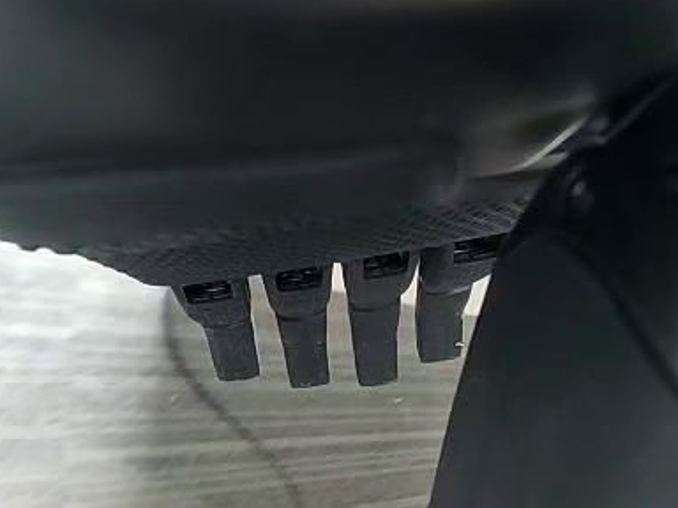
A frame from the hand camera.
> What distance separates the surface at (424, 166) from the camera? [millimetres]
65 millimeters.
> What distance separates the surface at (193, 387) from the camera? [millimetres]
660 millimeters.
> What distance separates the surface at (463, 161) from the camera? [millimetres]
66 millimeters.
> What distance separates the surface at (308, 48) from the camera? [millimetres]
53 millimeters.
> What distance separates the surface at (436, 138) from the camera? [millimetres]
63 millimeters.
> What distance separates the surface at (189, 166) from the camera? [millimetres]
61 millimeters.
